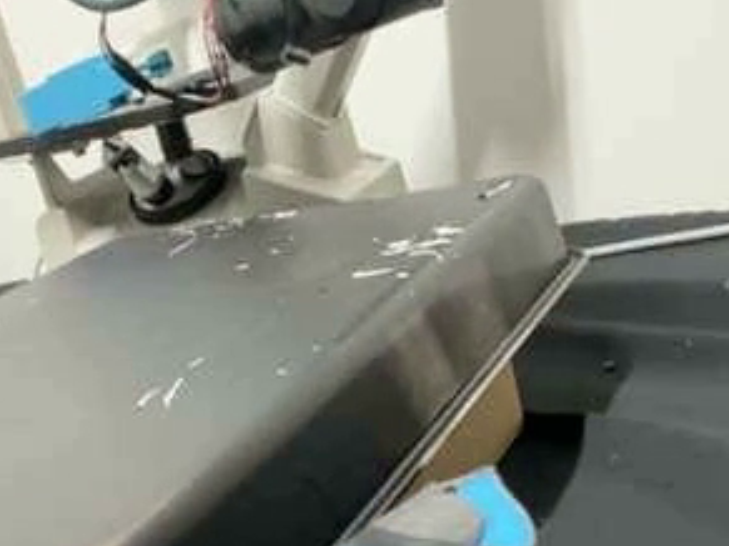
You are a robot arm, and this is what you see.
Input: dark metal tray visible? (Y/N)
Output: Y.
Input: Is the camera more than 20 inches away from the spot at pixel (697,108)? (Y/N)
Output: Y.
